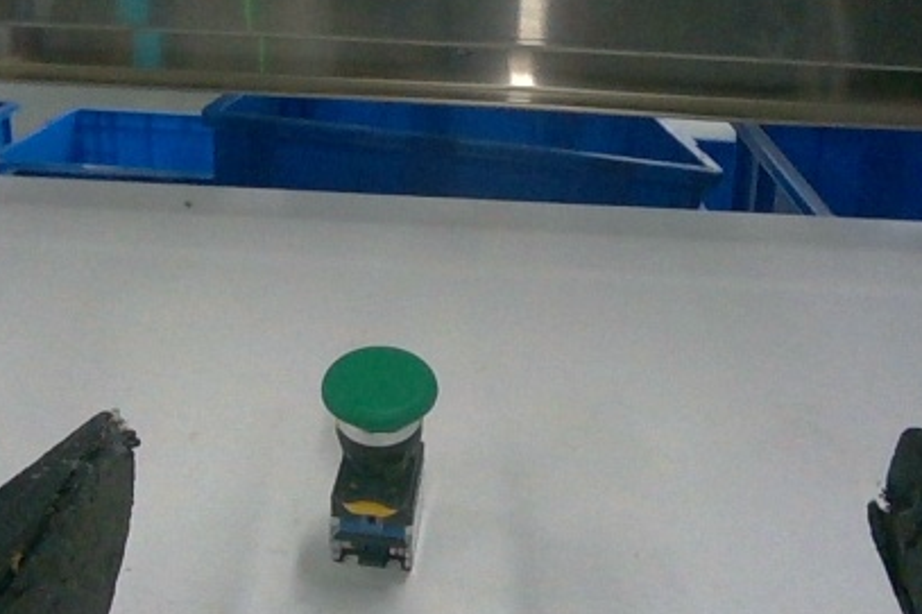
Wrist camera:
Question: does the tool need to go right to center on the green button at x=377, y=388
(A) No
(B) Yes
Answer: (A) No

Question: how much further does the gripper need to advance to be level with the green button at x=377, y=388
(A) 0.051 m
(B) 0.090 m
(C) 0.157 m
Answer: (C) 0.157 m

